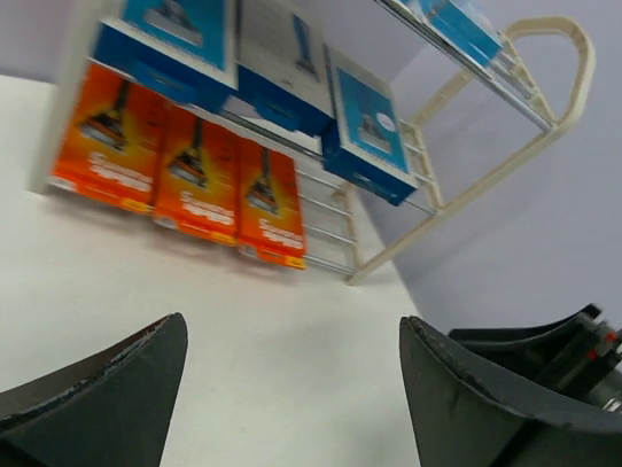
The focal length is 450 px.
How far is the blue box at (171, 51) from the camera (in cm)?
38.5
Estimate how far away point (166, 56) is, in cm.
35.8
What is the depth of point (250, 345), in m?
0.55
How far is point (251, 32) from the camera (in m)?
0.45
